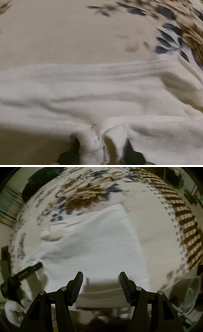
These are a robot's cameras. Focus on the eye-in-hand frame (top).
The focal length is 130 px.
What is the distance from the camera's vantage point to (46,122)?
4.06 inches

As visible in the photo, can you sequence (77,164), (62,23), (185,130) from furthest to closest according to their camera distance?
(62,23) → (185,130) → (77,164)

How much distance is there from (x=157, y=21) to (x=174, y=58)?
0.072 meters

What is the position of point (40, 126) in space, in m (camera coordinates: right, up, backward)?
(-0.056, -0.038, -0.100)

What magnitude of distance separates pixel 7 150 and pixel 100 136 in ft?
0.313

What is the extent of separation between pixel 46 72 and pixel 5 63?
0.183ft

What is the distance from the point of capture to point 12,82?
10.5cm

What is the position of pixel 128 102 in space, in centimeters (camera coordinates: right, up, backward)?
(2.7, -2.0, -12.2)

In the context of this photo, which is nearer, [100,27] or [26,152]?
[26,152]

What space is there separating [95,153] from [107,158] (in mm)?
12

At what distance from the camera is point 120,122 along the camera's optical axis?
0.352 feet

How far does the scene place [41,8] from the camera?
0.147m

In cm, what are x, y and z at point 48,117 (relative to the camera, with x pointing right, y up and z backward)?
(-4.9, -3.1, -10.5)

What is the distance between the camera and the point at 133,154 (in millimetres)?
84

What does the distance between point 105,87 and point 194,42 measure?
18.9 cm

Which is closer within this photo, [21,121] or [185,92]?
[21,121]

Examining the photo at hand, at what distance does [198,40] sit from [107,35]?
0.587 ft

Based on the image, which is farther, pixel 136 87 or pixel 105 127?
pixel 136 87

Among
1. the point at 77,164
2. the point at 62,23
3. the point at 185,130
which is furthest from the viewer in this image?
the point at 62,23

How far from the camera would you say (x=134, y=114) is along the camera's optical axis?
0.118 m

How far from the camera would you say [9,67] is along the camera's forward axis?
0.110 metres

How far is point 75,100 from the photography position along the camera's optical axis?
4.41 inches

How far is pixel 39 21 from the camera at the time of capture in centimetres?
13.6
